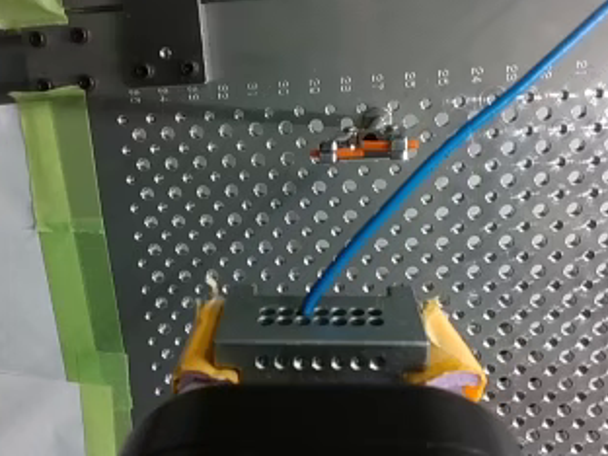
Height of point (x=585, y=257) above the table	0 in
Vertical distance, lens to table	15 in
